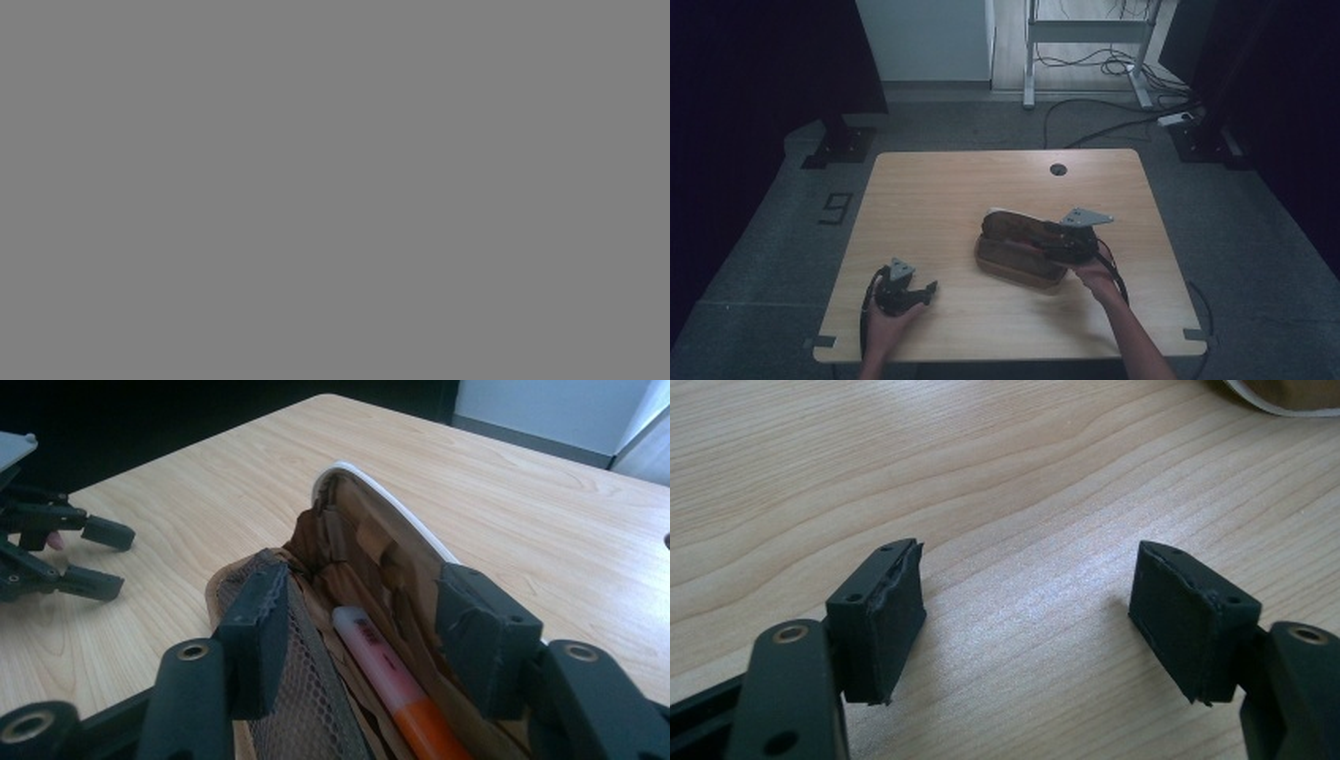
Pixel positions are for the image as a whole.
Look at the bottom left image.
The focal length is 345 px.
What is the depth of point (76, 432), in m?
0.531
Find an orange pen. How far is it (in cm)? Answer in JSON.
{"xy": [395, 684], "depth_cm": 19.3}
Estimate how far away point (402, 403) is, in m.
1.248
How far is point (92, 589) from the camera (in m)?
0.270
